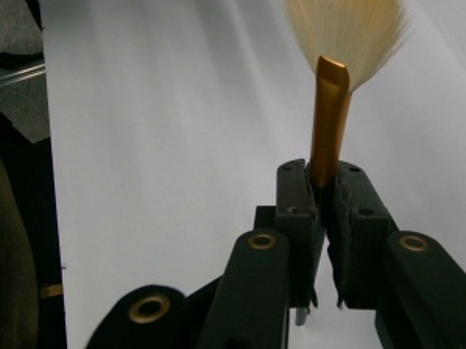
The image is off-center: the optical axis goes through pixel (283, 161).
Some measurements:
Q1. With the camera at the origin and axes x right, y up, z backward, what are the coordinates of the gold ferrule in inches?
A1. (0.5, 0.5, -3.4)

